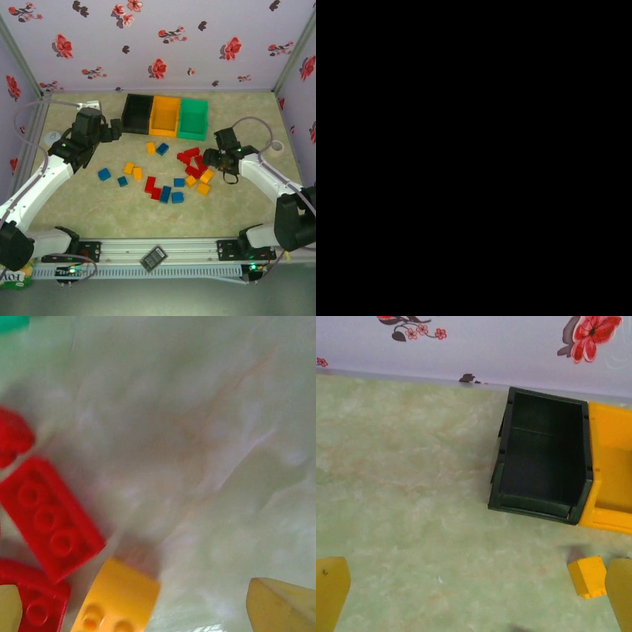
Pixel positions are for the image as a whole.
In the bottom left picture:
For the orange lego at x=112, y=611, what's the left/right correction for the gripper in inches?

0.4 inches left

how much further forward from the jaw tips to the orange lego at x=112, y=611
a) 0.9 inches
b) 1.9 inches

a) 0.9 inches

